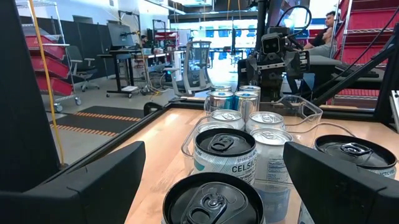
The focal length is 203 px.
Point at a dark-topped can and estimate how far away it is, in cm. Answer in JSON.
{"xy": [227, 156], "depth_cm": 16.4}
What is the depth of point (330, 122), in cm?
65.4
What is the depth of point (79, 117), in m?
3.473
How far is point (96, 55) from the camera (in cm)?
531.2
